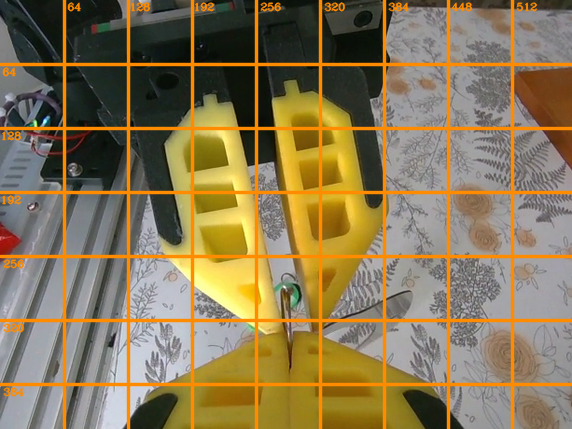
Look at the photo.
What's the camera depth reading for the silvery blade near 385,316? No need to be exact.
298 mm

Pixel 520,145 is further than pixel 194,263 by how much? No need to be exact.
312 mm

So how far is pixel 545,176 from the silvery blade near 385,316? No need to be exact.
243 mm

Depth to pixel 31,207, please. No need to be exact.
340 mm

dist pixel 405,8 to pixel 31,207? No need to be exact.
559 mm

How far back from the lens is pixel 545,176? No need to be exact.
380 mm

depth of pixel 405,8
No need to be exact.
545 mm

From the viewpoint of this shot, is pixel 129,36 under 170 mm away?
yes

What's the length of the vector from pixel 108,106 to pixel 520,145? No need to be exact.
432 mm

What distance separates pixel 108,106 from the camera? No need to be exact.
112 mm

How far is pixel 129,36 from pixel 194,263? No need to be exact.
64 mm

